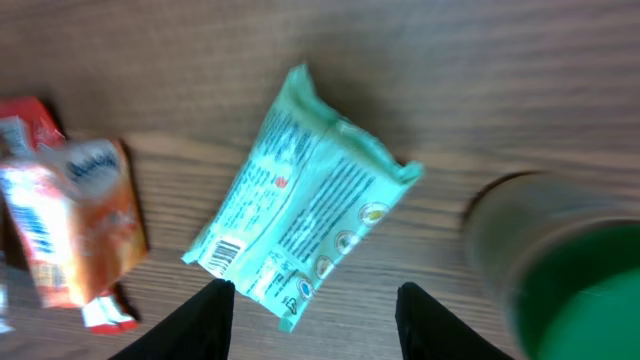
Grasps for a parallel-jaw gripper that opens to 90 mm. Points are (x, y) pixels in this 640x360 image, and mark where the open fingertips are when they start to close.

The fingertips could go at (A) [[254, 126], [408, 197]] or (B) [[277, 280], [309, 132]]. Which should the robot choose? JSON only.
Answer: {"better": "A", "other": "too_narrow"}

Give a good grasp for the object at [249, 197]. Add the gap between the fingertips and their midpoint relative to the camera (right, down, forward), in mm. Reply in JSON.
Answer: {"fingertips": [[223, 164], [358, 252]], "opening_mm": 87, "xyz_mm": [-14, 16, 176]}

